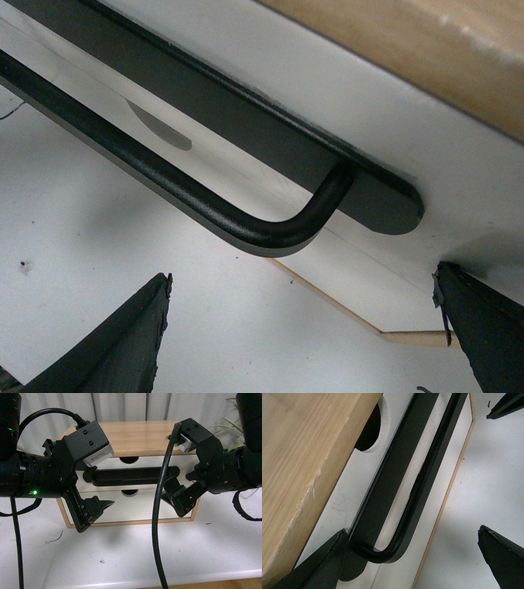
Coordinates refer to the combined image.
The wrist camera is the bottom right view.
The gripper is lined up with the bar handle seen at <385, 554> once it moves 0.5in to the left and 0.4in down.
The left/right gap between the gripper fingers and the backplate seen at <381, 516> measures 0.7in to the left.
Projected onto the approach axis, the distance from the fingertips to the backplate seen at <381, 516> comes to 0.6in.
